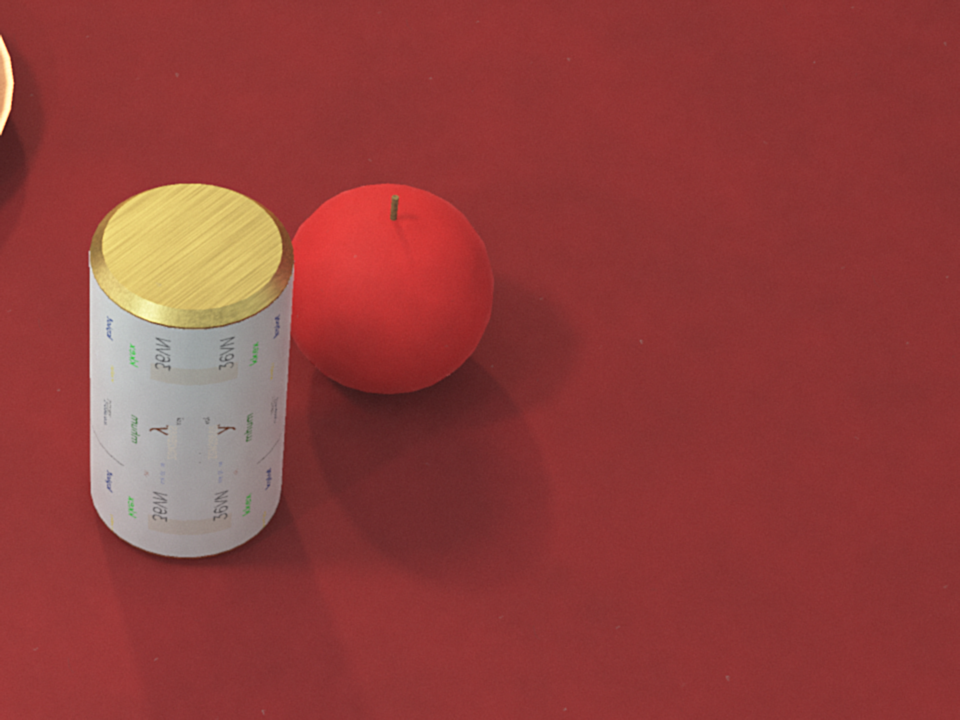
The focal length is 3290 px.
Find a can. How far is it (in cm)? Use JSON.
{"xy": [188, 368], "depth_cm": 105.8}
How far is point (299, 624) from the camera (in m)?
1.116
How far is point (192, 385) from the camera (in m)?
1.064
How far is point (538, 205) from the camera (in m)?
1.268
